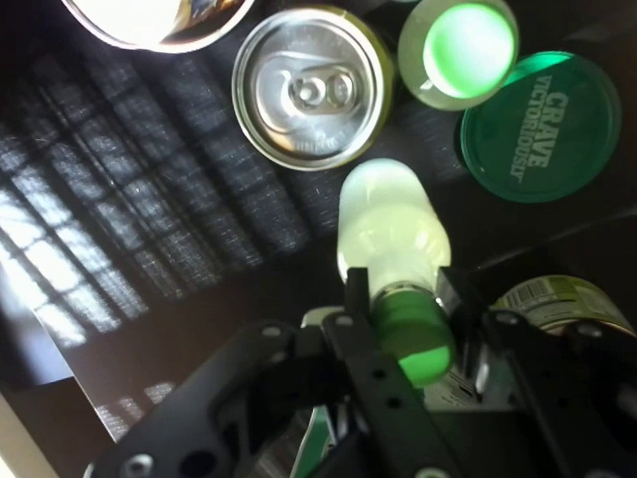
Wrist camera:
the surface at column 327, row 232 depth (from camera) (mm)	345
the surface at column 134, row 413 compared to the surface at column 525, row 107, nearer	surface at column 525, row 107
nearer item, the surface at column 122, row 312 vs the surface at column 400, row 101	surface at column 400, row 101
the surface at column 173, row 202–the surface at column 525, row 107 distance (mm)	246
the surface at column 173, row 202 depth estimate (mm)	361
